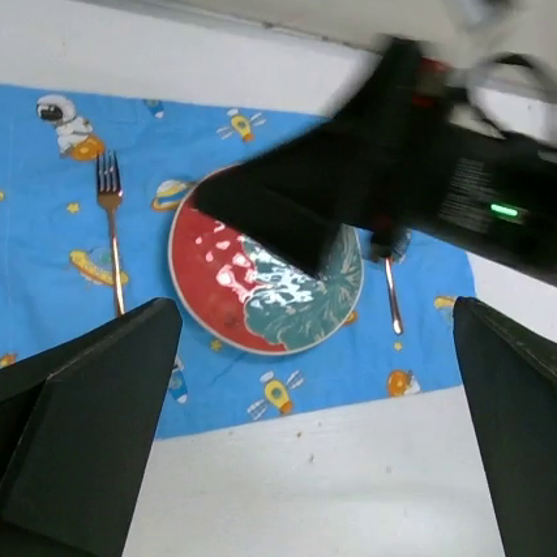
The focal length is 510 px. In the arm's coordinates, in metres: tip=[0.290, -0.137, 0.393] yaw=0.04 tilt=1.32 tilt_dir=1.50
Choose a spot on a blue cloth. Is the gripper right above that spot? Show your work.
Blue cloth: at (39, 256)
Spot straight below the gripper: (159, 418)
Error right in the picture ≈ -0.126 m
Error up in the picture ≈ 0.139 m
Picture right, in the arm's axes = (cos(yaw), sin(yaw)) = (cos(0.04), sin(0.04)) = (0.999, 0.040)
Picture up, in the arm's axes = (-sin(yaw), cos(yaw)) = (-0.040, 0.999)
Move = error right × picture right + error up × picture up = -0.126 × (0.999, 0.040) + 0.139 × (-0.040, 0.999) = (-0.131, 0.134) m
Goal = tip + move = (0.290, -0.137) + (-0.131, 0.134) = (0.159, -0.003) m
Distance to move = √((-0.131)² + 0.134²) = 0.187 m
Lined up (within 0.02 m)? 0.187 ≥ 0.02, so no
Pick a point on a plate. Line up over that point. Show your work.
Plate: at (252, 299)
Spot straight below the gripper: (159, 418)
Error right in the picture ≈ 0.077 m
Error up in the picture ≈ 0.121 m
Picture right, in the arm's axes = (cos(yaw), sin(yaw)) = (cos(0.04), sin(0.04)) = (0.999, 0.040)
Picture up, in the arm's axes = (-sin(yaw), cos(yaw)) = (-0.040, 0.999)
Move = error right × picture right + error up × picture up = 0.077 × (0.999, 0.040) + 0.121 × (-0.040, 0.999) = (0.072, 0.124) m
Goal = tip + move = (0.290, -0.137) + (0.072, 0.124) = (0.362, -0.013) m
Distance to move = √(0.072² + 0.124²) = 0.143 m
Lined up already (within 0.02 m)? 0.143 ≥ 0.02, so no
